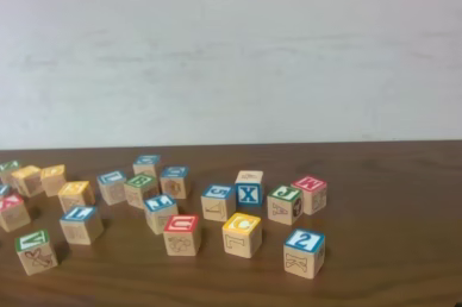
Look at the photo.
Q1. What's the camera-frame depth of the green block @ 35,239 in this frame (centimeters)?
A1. 37.7 centimeters

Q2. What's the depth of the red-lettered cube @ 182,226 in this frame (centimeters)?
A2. 37.8 centimeters

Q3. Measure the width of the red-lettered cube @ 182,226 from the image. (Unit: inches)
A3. 1.4 inches

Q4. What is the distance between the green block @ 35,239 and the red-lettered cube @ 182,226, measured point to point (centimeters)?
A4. 14.6 centimeters

